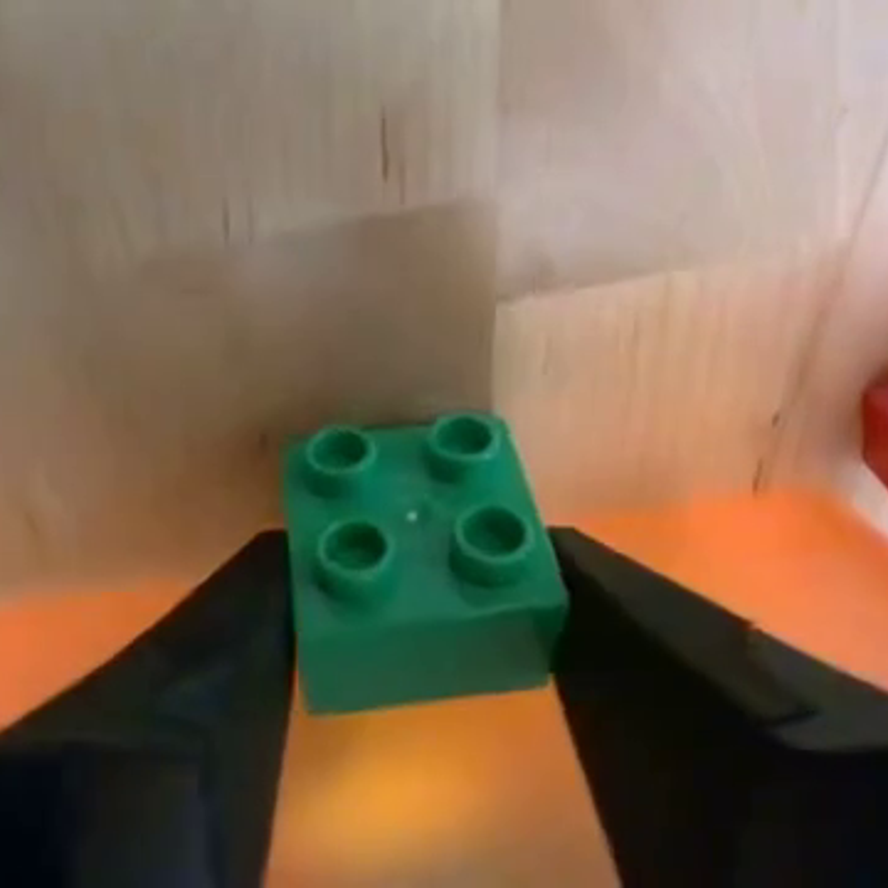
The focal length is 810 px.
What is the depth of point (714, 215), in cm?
9.7
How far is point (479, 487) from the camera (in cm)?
10.2
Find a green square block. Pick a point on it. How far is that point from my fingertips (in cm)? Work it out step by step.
Where the fingertips would meet: pixel (413, 581), depth ≈ 10.9 cm
Green square block: pixel (423, 563), depth ≈ 9.6 cm
Forward = object depth - fingertip depth = 9.6 - 10.9 = -1.3 cm
Right of the fingertips ≈ 0.0 cm
Down from the fingertips ≈ -0.4 cm
Distance = √(forward² + right² + down²) = √((-1.3)² + 0.0² + (-0.4)²) = 1.4 cm
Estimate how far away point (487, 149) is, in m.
0.09
